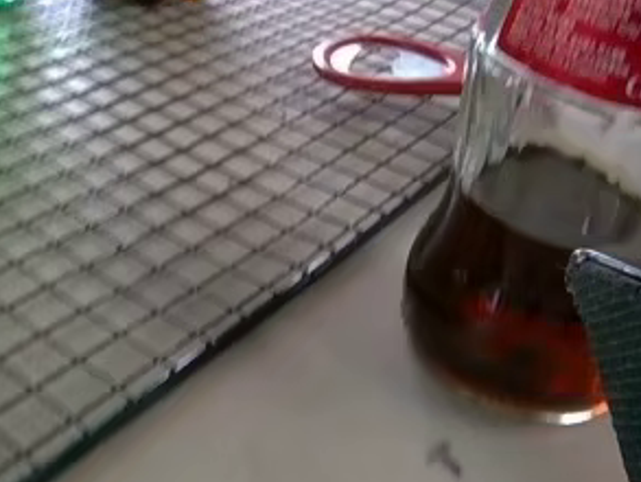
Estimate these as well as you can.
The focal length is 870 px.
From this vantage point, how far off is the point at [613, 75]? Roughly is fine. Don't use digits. sixteen centimetres
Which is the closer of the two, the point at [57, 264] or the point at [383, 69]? the point at [57, 264]
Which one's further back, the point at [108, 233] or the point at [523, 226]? the point at [108, 233]
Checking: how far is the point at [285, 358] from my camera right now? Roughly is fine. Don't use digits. twenty centimetres
